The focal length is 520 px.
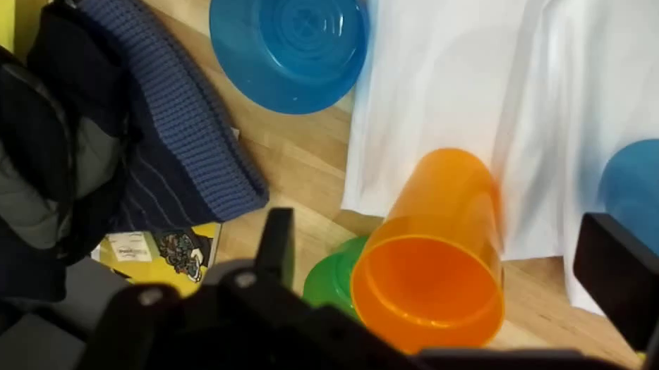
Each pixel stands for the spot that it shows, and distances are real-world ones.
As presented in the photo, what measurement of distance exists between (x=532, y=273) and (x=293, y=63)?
0.263 meters

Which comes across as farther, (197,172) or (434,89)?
(197,172)

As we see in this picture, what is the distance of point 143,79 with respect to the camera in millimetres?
426

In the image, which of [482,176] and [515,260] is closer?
[482,176]

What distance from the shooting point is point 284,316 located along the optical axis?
97 mm

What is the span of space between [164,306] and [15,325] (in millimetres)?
2596

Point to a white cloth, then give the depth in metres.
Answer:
(449, 26), 0.360 metres

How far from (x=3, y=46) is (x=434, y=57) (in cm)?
36.5

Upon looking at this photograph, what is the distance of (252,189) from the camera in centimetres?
44.2

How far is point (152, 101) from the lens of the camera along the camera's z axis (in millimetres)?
432

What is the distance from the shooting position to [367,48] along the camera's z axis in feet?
1.253

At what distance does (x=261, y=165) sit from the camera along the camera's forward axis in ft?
1.540

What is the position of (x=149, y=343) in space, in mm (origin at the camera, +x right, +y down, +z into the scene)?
(-32, 28, 93)

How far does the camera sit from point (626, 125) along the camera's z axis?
0.354 metres

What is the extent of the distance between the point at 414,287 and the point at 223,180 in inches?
7.40

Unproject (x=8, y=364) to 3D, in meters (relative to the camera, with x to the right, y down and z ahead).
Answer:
(-1.280, 0.716, 2.123)

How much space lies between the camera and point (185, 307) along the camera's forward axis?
0.365 ft

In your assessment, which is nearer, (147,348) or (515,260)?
(147,348)
